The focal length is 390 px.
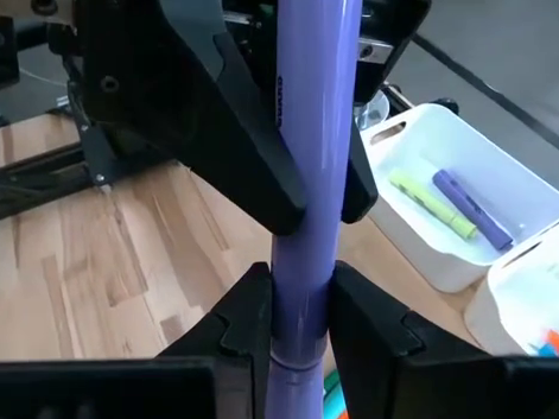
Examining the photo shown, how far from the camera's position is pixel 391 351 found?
62 mm

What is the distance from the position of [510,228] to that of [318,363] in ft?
1.398

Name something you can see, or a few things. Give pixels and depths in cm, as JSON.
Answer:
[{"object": "purple marker", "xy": [477, 210], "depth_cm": 45.3}]

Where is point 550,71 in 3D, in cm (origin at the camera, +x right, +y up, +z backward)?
(142.0, 72.4, -207.2)

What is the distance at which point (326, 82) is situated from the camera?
0.269ft

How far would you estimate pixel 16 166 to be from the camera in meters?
0.510

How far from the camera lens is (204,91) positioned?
91mm

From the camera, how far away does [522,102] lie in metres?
1.932

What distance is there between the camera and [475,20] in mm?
2398

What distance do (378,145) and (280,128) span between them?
1.348 ft

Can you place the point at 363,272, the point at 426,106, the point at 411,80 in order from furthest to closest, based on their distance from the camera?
the point at 411,80 → the point at 426,106 → the point at 363,272

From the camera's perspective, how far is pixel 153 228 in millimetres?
464

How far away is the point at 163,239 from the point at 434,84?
1.943 meters

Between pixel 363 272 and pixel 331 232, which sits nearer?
pixel 331 232

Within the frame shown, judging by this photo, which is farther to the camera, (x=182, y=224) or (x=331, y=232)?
(x=182, y=224)

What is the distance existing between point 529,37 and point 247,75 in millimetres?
2792

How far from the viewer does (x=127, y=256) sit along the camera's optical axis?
0.440 m

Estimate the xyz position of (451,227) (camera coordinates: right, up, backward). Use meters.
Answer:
(0.199, -0.021, -0.454)
